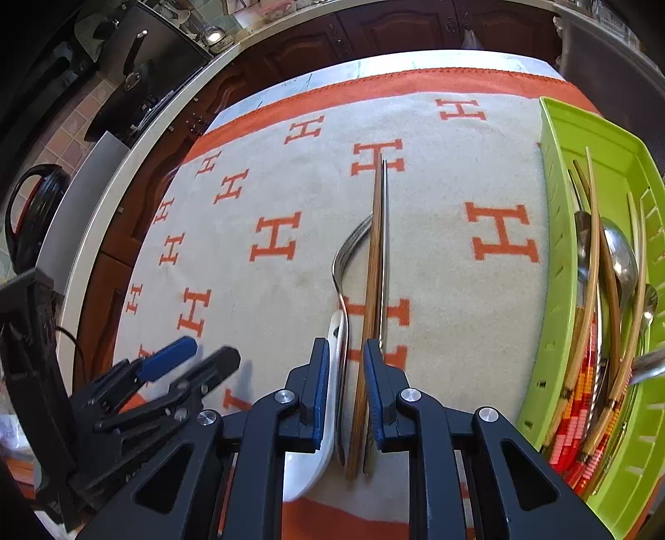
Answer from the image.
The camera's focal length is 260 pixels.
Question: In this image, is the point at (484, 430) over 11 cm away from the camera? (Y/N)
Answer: N

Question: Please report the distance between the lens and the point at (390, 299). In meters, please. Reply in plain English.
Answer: The depth of the point at (390, 299) is 0.154 m.

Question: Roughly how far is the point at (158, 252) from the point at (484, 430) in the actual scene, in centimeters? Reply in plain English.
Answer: Going straight from the point at (158, 252) to the point at (484, 430) covers 38.6 cm.

